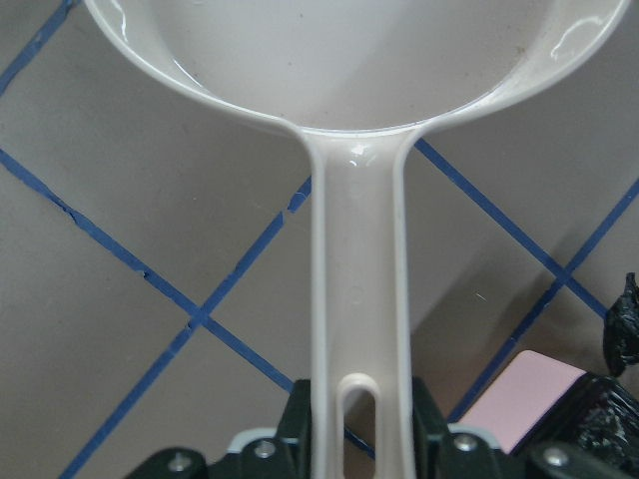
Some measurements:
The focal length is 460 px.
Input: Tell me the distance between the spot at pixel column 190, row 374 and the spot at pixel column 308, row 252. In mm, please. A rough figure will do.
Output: About 146 millimeters
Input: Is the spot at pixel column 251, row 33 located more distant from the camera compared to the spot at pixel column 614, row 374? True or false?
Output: False
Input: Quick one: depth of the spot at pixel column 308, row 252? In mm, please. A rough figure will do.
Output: About 400 millimeters
